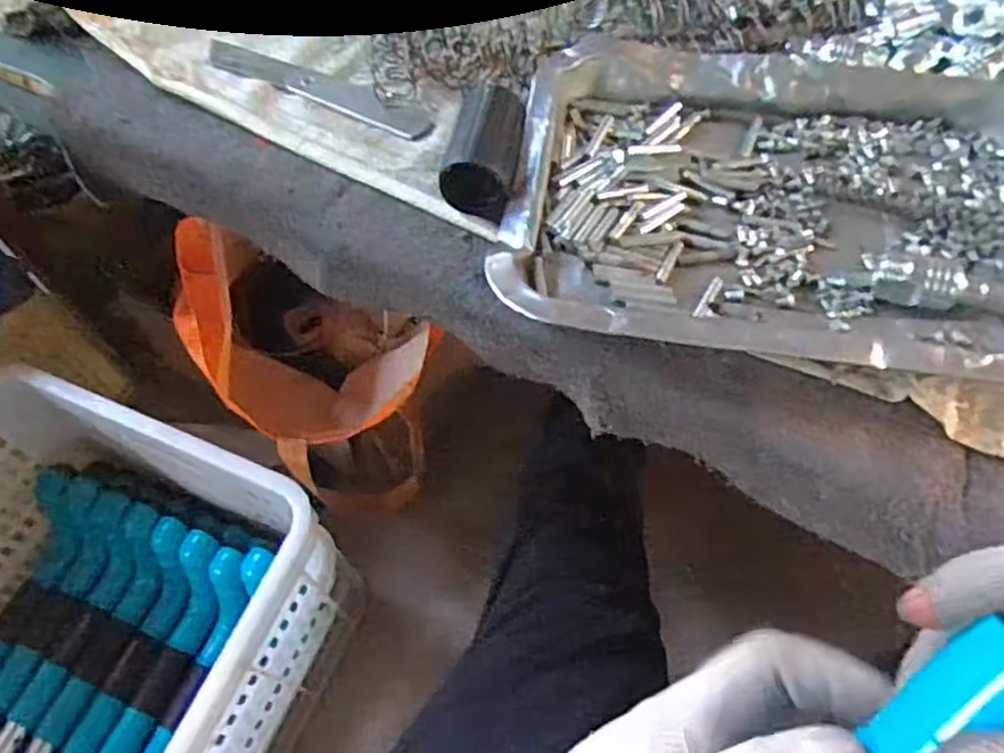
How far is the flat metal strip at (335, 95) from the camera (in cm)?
40.8
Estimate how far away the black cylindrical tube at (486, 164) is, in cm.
35.6
